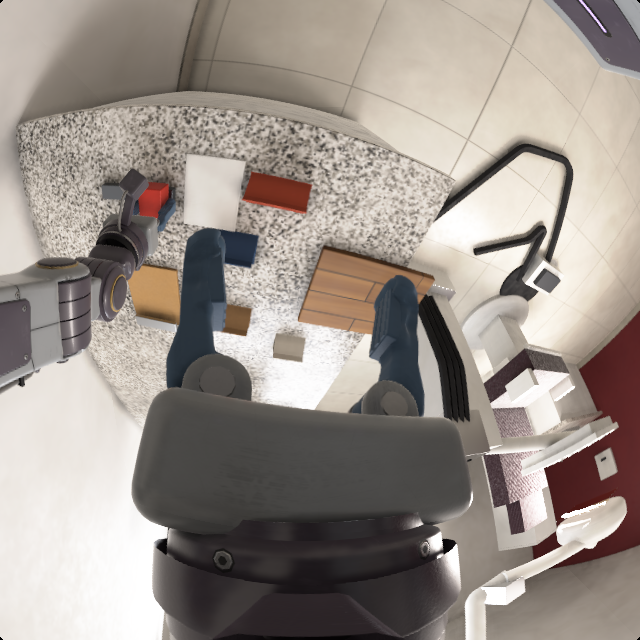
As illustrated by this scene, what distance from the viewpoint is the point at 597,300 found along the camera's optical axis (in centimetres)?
175.6

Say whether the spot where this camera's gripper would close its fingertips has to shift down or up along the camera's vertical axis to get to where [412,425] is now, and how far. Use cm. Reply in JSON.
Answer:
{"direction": "down", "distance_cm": 4.7}

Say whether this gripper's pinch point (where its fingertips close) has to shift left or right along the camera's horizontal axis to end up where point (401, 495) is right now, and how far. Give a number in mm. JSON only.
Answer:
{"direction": "right", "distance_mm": 22}

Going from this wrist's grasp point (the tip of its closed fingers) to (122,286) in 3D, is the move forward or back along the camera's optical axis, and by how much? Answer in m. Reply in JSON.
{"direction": "forward", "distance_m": 0.101}

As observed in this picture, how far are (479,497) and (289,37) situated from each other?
492.0 centimetres

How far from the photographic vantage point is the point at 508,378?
1417mm

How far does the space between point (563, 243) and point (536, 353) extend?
0.843 m

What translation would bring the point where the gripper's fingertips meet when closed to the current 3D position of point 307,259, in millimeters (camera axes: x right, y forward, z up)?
(-15, 334, 80)

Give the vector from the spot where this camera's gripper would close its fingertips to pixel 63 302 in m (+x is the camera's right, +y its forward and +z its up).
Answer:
(-0.179, 0.012, -0.011)

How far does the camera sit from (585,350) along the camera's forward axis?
2473mm

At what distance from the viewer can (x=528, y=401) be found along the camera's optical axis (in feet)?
5.325

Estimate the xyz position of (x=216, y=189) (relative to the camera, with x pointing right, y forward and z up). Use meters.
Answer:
(-0.152, 0.348, 0.192)

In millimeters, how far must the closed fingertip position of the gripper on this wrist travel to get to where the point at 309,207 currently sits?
300

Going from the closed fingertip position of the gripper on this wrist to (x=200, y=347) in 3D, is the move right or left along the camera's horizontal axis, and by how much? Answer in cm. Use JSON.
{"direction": "left", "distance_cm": 2.7}

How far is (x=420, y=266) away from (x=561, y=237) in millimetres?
1147

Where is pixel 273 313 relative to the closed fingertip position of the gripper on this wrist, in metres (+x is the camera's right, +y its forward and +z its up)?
(-0.089, 0.429, -0.010)

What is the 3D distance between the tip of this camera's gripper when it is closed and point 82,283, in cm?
17.4

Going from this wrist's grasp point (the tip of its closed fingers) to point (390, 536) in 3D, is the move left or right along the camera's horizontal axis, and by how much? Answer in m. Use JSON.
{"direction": "right", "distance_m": 0.018}

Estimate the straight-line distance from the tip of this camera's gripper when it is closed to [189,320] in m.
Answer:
0.061

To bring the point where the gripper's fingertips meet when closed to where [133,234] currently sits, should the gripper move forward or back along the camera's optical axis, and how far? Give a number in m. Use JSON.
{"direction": "forward", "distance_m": 0.126}
